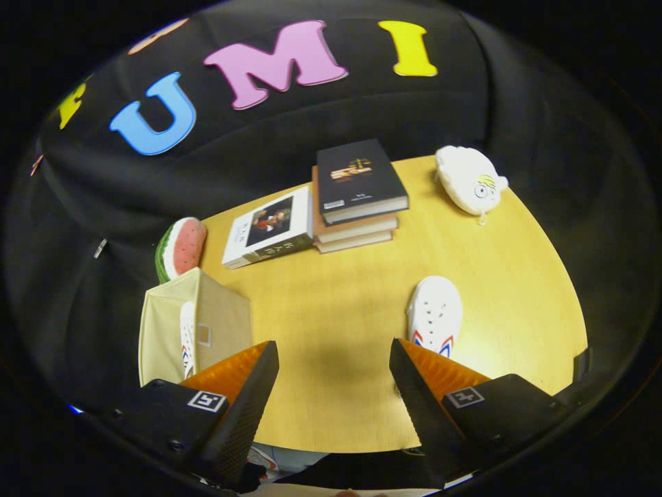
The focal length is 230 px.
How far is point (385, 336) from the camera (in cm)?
35.8
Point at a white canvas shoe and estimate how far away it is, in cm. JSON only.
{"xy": [434, 311], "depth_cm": 30.7}
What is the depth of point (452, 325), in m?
0.29
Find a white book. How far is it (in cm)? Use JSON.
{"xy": [385, 235], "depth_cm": 46.0}
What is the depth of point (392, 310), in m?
0.38
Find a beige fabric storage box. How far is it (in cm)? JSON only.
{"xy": [223, 313], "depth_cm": 37.1}
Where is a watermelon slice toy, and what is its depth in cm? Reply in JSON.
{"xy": [180, 247], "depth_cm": 54.2}
